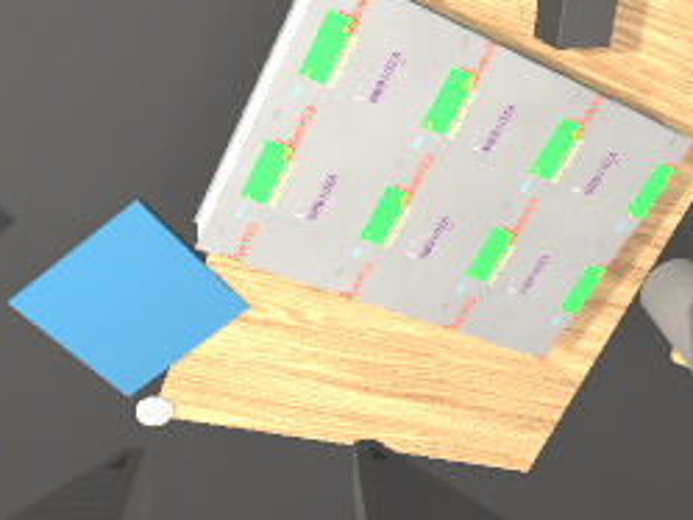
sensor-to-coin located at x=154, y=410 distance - 484 millimetres
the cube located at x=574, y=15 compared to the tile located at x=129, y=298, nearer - the cube
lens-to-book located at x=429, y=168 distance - 400 millimetres
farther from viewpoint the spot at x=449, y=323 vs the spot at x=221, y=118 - the spot at x=449, y=323
